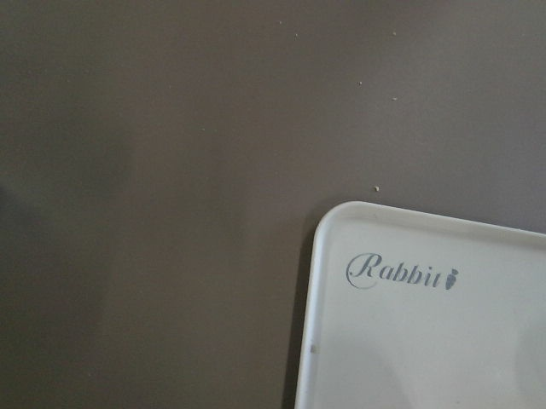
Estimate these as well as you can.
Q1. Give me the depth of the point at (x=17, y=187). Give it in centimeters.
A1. 29.5 cm

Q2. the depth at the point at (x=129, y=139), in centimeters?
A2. 31.1 cm

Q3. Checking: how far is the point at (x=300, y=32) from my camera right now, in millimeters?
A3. 346 mm

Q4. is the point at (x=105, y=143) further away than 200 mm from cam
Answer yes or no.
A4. Yes

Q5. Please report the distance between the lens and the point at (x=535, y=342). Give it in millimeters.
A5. 310 mm

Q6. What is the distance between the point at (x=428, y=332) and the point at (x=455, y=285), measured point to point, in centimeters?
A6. 4.3 cm

